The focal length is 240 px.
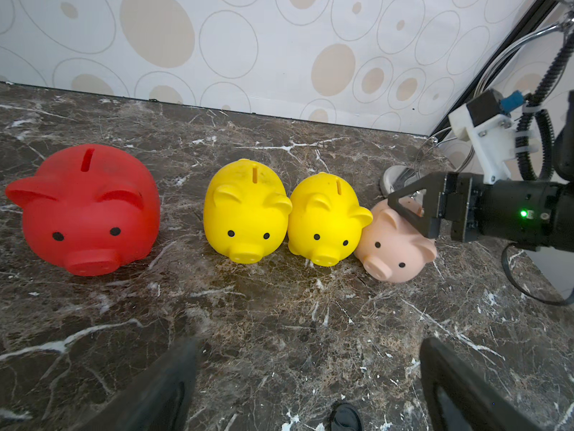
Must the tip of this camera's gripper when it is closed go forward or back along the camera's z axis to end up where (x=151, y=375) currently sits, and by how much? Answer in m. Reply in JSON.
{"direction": "back", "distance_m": 0.019}

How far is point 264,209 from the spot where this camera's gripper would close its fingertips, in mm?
174

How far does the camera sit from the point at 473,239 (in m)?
0.24

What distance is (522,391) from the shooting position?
1.019 ft

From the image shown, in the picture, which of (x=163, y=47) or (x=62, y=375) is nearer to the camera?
(x=62, y=375)

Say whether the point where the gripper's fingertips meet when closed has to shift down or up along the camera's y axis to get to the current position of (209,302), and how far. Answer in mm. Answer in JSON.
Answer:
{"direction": "down", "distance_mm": 42}

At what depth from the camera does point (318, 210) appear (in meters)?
0.28

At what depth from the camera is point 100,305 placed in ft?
0.84

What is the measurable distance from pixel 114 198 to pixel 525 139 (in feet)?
1.27

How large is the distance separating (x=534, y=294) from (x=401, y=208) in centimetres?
39.7

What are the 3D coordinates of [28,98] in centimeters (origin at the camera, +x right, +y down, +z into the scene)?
(-37.6, -16.0, 38.7)

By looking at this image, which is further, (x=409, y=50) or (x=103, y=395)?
(x=409, y=50)

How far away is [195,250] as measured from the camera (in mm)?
315

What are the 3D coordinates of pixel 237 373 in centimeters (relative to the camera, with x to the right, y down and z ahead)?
(-4.9, 15.0, 25.0)

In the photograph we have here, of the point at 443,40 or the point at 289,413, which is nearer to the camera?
the point at 289,413

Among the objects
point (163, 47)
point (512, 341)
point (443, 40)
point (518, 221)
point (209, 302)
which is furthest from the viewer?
point (443, 40)

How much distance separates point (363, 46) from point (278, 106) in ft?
0.72

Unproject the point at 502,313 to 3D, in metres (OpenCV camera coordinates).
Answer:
(0.370, 0.157, 0.382)

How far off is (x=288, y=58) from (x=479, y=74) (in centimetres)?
54.6

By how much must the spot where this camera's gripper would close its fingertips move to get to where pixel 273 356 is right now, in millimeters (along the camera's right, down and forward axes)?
(-21, 94, 172)

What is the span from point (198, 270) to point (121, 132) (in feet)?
0.83

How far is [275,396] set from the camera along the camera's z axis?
24.6cm

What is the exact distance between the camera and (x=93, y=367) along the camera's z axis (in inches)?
9.02

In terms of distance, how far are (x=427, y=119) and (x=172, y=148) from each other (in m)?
0.71

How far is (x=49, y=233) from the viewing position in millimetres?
207

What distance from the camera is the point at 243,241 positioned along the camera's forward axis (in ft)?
0.85

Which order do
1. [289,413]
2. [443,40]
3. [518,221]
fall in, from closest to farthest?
[518,221], [289,413], [443,40]
